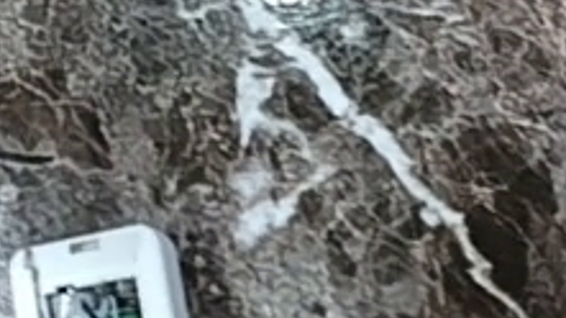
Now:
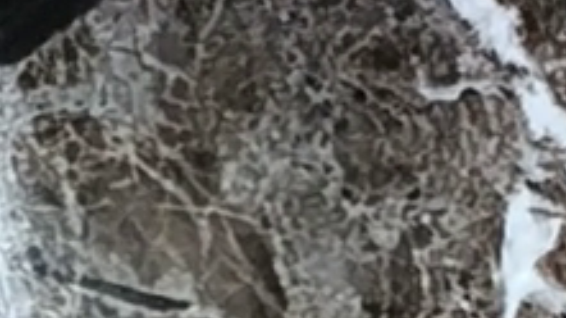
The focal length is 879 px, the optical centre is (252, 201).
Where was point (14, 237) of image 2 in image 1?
out of view
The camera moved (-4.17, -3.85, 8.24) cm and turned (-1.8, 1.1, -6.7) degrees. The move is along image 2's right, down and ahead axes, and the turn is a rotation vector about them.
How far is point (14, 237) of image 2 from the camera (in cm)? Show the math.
In image 1: out of view, so can't triangulate
Depth by eye ≈ 13.3 cm
